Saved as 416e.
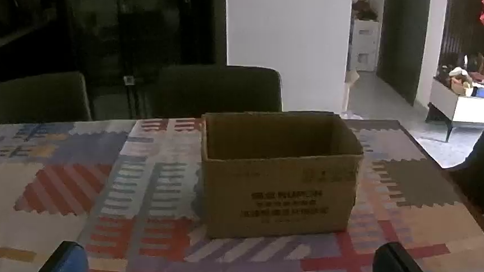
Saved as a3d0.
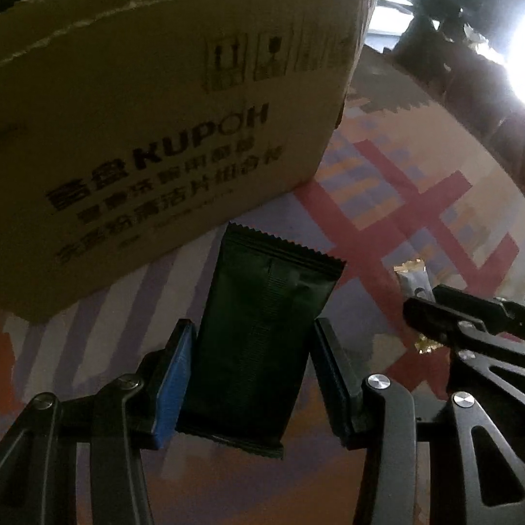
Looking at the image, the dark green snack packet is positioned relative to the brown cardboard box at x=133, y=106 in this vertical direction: down.
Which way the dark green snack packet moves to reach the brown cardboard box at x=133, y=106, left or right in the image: left.
